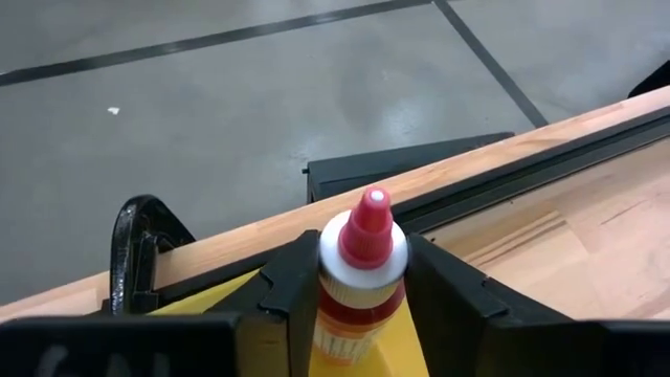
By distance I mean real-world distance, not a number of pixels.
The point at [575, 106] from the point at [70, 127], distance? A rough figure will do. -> 2.1 m
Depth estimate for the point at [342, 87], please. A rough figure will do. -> 1.4 m
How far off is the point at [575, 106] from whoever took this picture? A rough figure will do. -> 1.5 m
